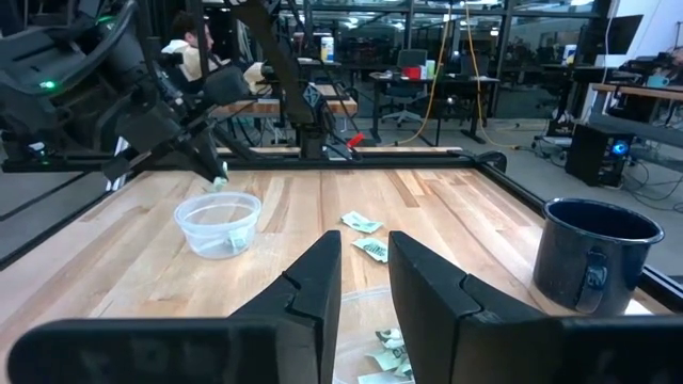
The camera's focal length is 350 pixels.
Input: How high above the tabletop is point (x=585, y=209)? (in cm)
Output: 8
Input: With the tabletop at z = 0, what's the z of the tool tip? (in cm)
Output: 18
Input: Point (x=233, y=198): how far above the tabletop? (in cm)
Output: 4
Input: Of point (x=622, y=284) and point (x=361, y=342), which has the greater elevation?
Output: point (x=622, y=284)
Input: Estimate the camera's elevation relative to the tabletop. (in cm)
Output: 24
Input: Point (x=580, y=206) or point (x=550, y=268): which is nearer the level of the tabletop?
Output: point (x=550, y=268)
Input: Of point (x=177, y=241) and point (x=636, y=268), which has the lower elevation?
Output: point (x=177, y=241)
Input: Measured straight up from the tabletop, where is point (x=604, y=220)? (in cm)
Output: 7
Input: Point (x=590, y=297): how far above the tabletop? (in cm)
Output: 3
